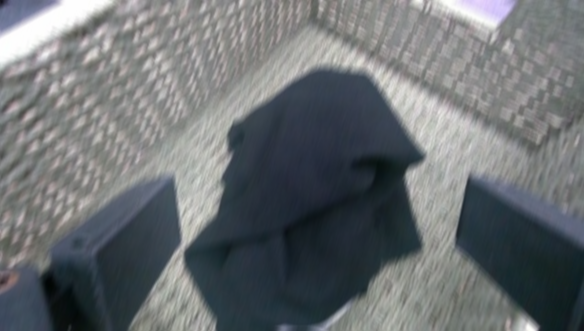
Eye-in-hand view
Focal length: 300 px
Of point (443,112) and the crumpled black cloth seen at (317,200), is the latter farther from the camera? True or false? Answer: False
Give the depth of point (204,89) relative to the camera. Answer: 25.5 cm
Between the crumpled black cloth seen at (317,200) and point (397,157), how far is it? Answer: 5.0 cm
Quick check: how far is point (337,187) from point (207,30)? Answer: 15.4 cm
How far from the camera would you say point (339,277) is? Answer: 15.5 cm
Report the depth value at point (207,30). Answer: 22.0 cm
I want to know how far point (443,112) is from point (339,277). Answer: 19.6 cm
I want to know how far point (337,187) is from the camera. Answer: 15.4 cm
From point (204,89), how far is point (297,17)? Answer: 13.0 cm
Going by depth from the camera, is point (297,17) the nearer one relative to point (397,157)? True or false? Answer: False
